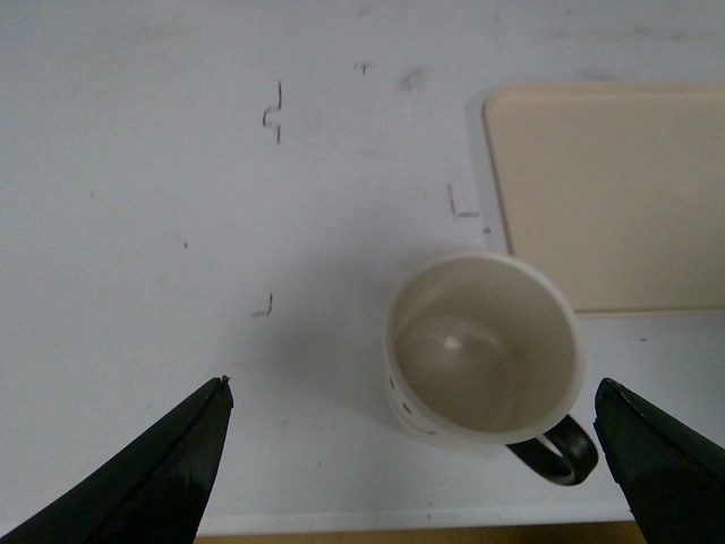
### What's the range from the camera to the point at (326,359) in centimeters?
29.3 cm.

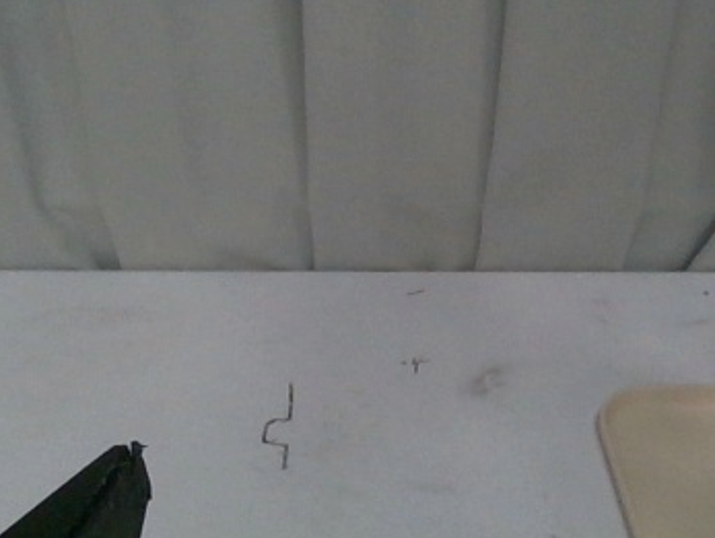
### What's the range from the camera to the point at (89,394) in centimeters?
50.3 cm.

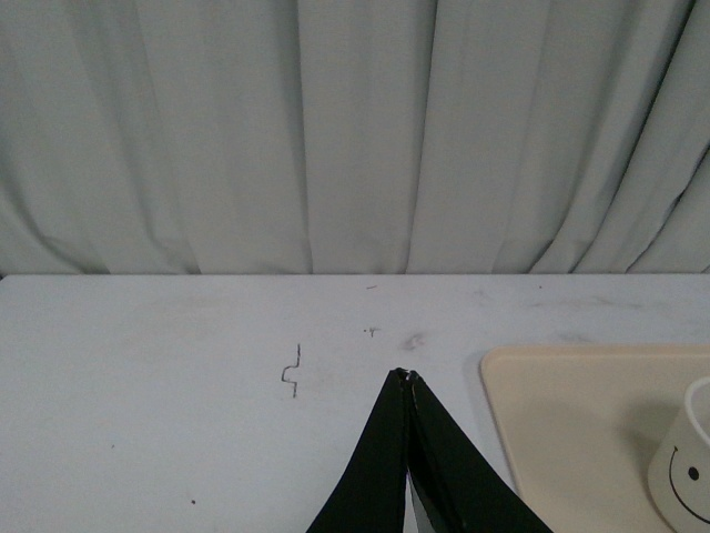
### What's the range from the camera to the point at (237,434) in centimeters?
37.0 cm.

